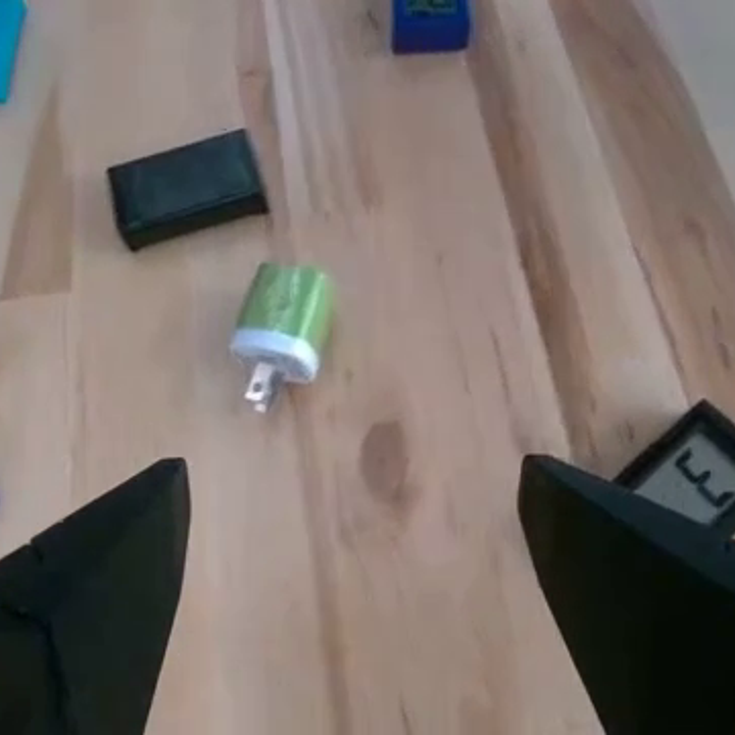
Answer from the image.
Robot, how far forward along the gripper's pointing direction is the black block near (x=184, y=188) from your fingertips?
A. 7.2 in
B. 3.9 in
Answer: A
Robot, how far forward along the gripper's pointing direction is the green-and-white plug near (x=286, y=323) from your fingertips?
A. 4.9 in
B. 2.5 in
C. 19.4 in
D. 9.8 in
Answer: A
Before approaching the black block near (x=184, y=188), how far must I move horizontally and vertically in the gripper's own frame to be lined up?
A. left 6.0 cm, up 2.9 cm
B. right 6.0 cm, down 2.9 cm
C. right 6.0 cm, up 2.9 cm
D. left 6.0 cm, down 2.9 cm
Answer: A
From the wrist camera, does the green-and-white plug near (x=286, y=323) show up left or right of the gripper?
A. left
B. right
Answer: A
